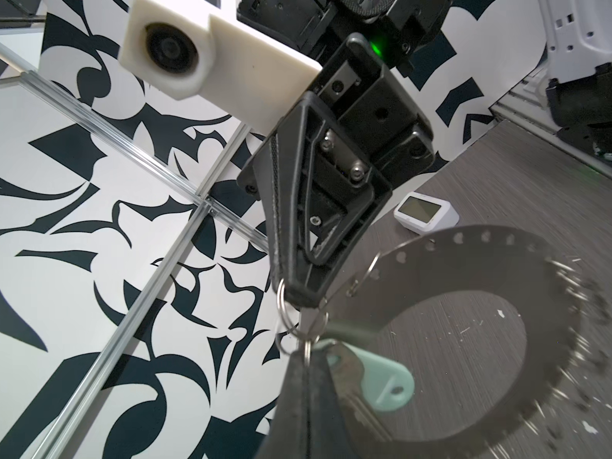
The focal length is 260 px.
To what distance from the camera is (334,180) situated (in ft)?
0.413

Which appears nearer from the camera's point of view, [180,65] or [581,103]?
[180,65]

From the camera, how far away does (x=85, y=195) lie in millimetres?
607

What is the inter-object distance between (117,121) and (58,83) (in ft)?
0.501

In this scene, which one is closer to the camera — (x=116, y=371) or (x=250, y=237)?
(x=116, y=371)

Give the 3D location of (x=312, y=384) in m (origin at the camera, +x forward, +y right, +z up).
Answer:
(0.076, 0.002, -0.041)

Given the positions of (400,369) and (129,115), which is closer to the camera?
(400,369)

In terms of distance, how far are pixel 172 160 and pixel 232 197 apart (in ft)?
0.661

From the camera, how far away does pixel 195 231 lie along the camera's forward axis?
73.5 cm

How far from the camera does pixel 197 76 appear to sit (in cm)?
11.1

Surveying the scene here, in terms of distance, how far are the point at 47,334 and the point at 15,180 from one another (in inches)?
12.41

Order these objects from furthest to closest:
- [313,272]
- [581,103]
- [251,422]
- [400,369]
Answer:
[251,422]
[581,103]
[400,369]
[313,272]

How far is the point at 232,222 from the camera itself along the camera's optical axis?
862 mm

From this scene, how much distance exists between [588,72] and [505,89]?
367mm

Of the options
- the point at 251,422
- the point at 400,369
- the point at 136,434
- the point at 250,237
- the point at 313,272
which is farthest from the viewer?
the point at 250,237

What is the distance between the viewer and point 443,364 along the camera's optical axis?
1.363ft

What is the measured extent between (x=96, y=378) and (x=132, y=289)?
0.174 metres

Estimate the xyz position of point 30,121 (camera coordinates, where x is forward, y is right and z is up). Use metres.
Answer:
(0.605, -0.659, 0.242)

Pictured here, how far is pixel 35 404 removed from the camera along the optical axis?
1.314 ft

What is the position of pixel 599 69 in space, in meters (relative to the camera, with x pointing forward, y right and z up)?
(0.289, 0.336, 0.172)

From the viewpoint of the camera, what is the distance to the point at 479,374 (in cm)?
37.2

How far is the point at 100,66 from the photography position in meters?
0.633
